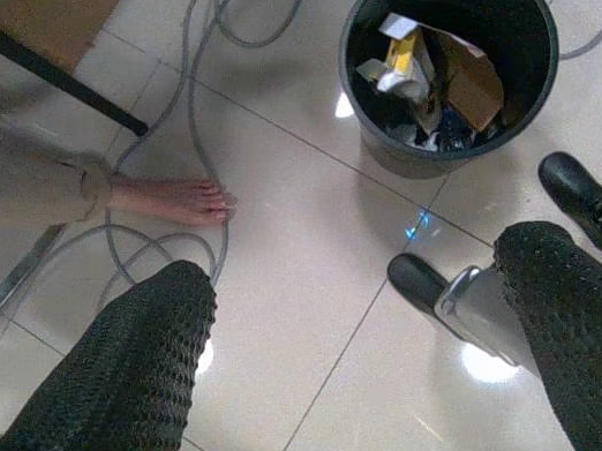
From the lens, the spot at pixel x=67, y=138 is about 82.3 cm away.
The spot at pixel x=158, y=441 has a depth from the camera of 7.1 cm.
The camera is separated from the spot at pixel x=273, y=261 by 75.2 cm.
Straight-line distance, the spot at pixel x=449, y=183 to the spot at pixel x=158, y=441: 70.2 cm.
